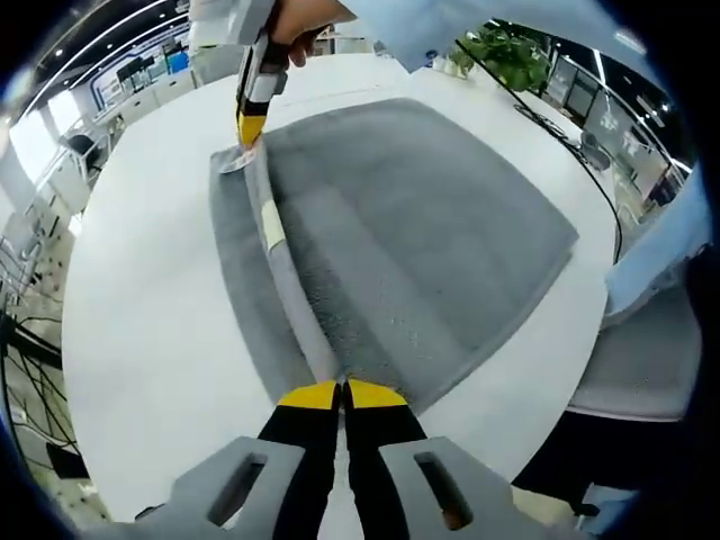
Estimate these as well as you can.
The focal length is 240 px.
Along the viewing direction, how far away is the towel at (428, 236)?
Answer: 0.192 m
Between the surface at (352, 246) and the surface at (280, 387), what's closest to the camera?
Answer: the surface at (280, 387)
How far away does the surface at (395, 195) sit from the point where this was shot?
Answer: 0.216 m
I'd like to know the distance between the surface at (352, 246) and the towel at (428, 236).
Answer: 0.065 m
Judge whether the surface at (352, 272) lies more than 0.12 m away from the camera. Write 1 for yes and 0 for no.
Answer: 1
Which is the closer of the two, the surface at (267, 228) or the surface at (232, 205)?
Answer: the surface at (267, 228)
